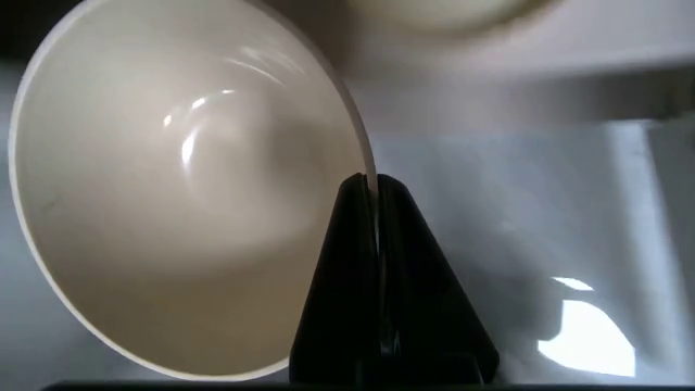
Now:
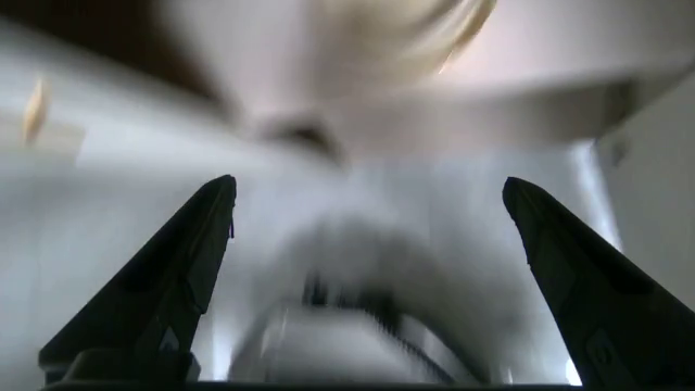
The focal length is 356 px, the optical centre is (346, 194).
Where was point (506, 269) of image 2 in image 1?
[522, 259]
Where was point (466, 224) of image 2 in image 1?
[478, 208]
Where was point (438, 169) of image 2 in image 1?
[446, 144]
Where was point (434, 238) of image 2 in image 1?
[441, 223]
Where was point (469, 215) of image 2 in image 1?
[482, 198]
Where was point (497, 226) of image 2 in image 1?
[514, 211]
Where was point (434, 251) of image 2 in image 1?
[440, 238]
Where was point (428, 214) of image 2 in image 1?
[434, 196]
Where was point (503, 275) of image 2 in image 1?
[518, 265]
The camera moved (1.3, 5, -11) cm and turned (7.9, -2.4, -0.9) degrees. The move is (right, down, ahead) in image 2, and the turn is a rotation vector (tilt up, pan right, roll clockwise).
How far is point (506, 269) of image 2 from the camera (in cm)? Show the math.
Match in image 1: (522, 259)
Lens distortion: small
Corrected for the turn = (522, 259) rotated by (-7.9, 2.4, 0.9) degrees = (546, 317)
Shift in y = 317 - 269 = 48 px
Pixels from centre = 317 - 194 = 123 px
Depth = (focal length · move down - pixels from centre · move ahead) / shift = (356 · 5 - 123 · (-11)) / 48 = (1780 - (-1353)) / 48 = 3133 / 48 = 65.3 cm
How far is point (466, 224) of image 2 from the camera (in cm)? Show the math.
Match in image 1: (478, 208)
Lens distortion: small
Corrected for the turn = (478, 208) rotated by (-7.9, 2.4, 0.9) degrees = (497, 261)
Shift in y = 261 - 224 = 37 px
Pixels from centre = 261 - 194 = 67 px
Depth = (focal length · move down - pixels from centre · move ahead) / shift = (356 · 5 - 67 · (-11)) / 37 = (1780 - (-737)) / 37 = 2517 / 37 = 68.0 cm
